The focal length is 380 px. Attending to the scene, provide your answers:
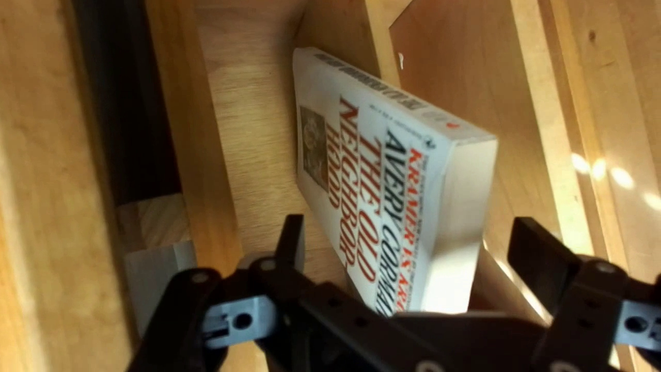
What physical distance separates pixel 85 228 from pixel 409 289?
116 millimetres

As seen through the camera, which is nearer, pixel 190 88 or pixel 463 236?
pixel 463 236

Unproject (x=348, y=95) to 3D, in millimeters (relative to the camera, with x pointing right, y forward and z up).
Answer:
(7, 175, 42)

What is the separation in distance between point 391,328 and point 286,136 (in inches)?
9.44

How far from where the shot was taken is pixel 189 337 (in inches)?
3.35

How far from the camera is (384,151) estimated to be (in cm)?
15.1

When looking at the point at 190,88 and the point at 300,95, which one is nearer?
the point at 190,88

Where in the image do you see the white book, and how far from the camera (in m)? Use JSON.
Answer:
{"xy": [382, 170], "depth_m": 0.156}

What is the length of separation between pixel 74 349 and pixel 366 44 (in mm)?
163

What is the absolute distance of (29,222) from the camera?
0.274 ft

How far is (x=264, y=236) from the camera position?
0.968 ft

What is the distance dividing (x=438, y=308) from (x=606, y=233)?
0.896ft

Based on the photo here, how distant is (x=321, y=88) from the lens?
0.206 meters

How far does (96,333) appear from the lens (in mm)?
86

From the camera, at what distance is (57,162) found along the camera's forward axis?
8.7cm

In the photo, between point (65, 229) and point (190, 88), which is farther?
point (190, 88)

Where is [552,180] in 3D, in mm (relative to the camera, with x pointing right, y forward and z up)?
(116, 200, 4)

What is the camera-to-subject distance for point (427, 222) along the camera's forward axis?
13.2 cm
